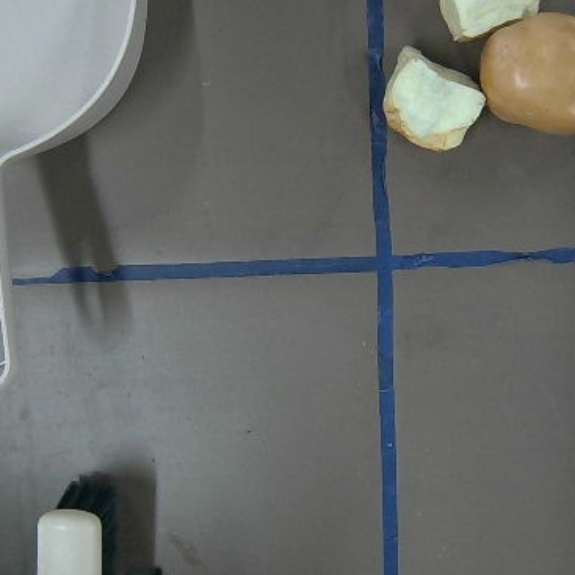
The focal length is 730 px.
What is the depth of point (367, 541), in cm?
49.7
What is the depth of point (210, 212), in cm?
47.3
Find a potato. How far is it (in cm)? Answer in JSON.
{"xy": [558, 74], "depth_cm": 42.4}
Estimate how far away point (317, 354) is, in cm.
48.3
